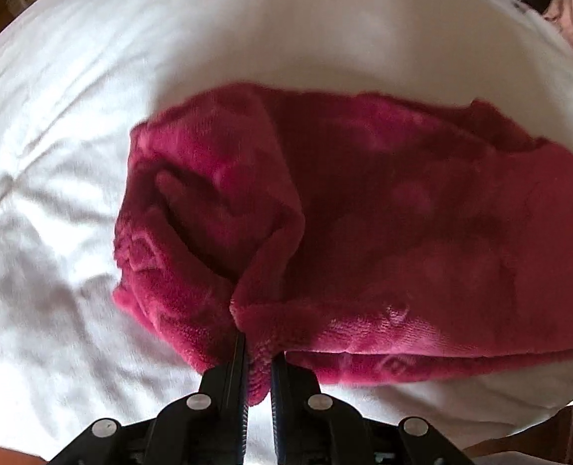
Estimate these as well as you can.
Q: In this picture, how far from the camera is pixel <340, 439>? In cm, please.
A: 5.7 cm
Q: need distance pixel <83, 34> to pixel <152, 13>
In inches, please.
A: 4.1 in
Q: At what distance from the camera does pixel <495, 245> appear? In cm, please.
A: 21.7 cm
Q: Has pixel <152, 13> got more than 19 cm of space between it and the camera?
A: yes
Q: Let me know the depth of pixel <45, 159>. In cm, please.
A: 26.8 cm
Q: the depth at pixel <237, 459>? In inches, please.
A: 2.3 in
